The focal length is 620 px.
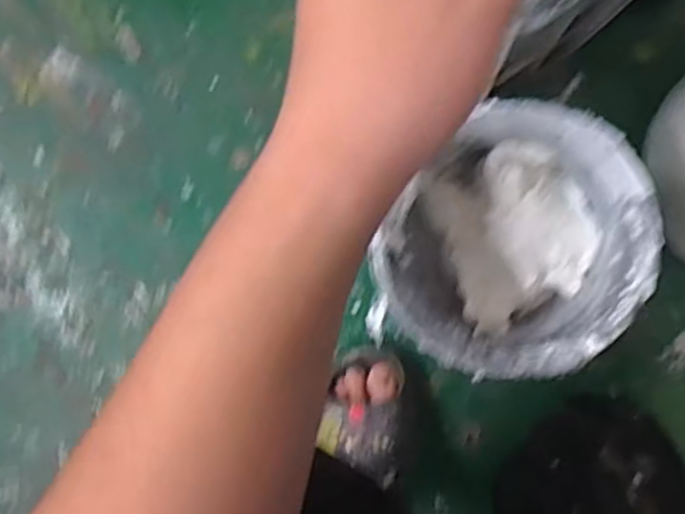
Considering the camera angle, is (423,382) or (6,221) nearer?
(423,382)

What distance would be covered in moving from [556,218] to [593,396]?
0.22 m

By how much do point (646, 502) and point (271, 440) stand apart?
0.43 metres

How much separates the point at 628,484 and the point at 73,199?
2.272 ft

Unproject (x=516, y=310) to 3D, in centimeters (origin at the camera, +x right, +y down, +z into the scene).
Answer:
(18.2, 5.6, 65.1)

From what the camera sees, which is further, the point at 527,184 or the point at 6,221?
the point at 6,221

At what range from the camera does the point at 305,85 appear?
0.20 meters

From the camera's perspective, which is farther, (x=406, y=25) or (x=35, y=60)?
(x=35, y=60)

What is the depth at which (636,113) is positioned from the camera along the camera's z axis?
2.237ft

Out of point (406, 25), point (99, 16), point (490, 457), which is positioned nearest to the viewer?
point (406, 25)

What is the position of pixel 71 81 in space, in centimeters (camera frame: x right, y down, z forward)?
(-33.3, -21.5, 76.6)

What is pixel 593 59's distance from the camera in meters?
0.67

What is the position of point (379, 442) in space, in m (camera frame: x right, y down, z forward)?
(0.040, 0.197, 0.661)

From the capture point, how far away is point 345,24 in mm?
189

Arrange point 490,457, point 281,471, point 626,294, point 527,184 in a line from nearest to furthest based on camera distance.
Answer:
point 281,471
point 626,294
point 527,184
point 490,457

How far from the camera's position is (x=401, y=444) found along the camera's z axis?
2.225 feet

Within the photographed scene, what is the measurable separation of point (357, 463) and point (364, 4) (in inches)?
21.46

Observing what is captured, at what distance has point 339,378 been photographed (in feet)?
2.30

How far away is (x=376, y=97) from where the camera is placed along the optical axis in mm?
180

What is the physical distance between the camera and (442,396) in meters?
0.71

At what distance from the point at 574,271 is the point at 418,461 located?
27.0 cm

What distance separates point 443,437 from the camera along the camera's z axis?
71.4cm

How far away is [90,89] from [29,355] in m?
0.37
